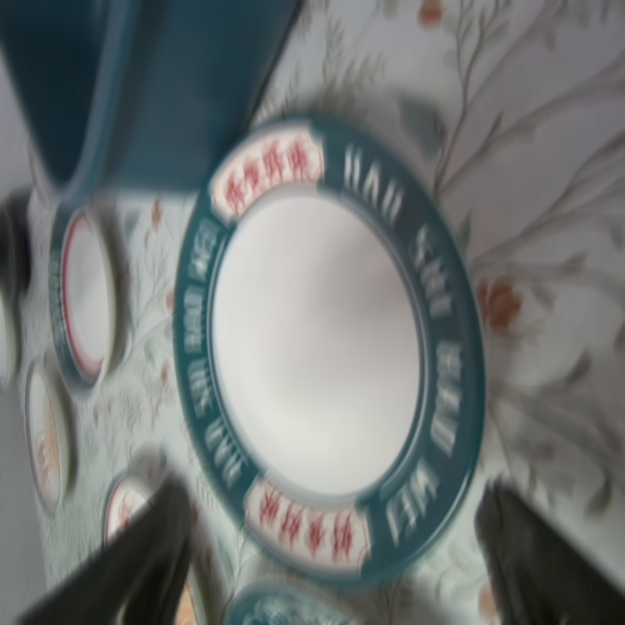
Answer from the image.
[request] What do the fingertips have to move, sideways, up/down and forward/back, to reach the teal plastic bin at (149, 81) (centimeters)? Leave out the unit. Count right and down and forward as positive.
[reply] [-6.9, -9.8, +8.8]
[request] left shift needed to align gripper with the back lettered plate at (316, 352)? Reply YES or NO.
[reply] YES.
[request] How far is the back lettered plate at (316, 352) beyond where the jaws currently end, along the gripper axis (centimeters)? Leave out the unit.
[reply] 7.6
